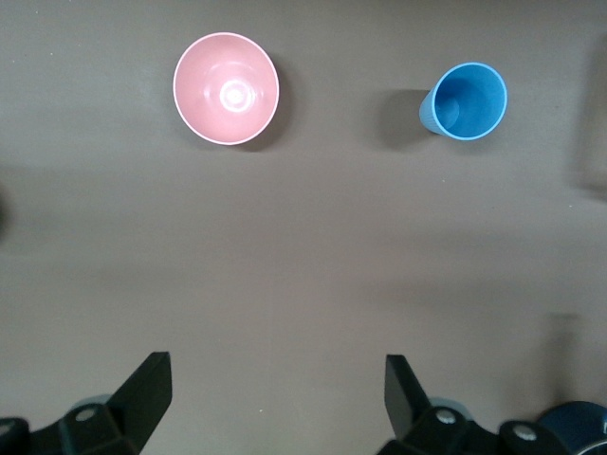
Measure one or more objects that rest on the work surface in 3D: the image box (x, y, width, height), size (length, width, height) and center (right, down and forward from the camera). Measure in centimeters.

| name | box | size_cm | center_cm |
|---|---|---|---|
| blue cup | [419, 63, 88, 77] | [8.4, 7.9, 10.1] | [18.7, -15.4, 45.6] |
| pink bowl | [174, 32, 105, 113] | [13.2, 13.1, 4.7] | [-9.9, -18.1, 49.2] |

